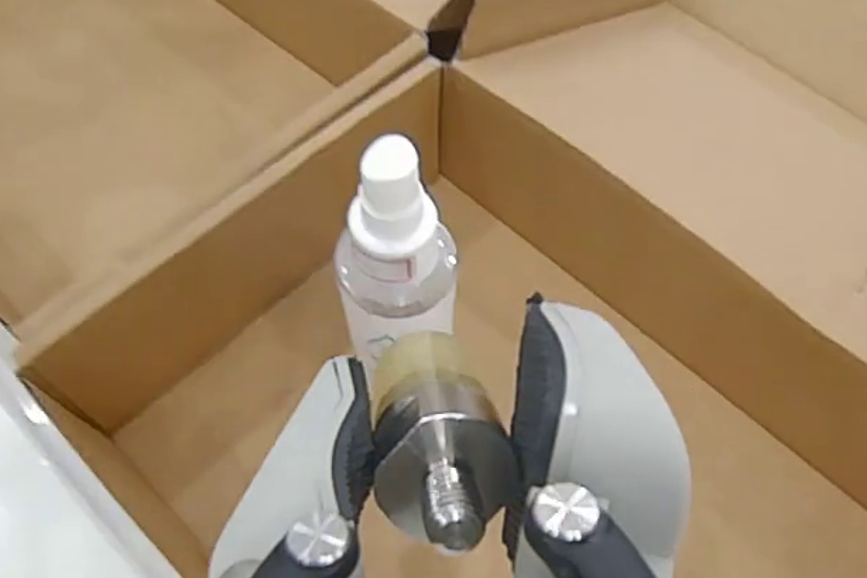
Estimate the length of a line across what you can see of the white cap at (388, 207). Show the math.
Real size ~ 3.2 cm
Edges: (368, 147), (405, 257)
Size in the image = sqrt((405 - 368)**2 + (257 - 147)**2) = 116 px
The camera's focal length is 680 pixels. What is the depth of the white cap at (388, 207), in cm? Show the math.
Depth = focal length * real size / size in the image = 680 * 3.2 / 116 = 18.8 cm
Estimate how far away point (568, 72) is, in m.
0.313
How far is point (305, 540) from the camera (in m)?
0.086
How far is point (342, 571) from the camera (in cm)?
8.6
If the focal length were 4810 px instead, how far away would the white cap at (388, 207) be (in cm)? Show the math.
Depth = focal length * real size / size in the image = 4810 * 3.2 / 116 = 132.7 cm
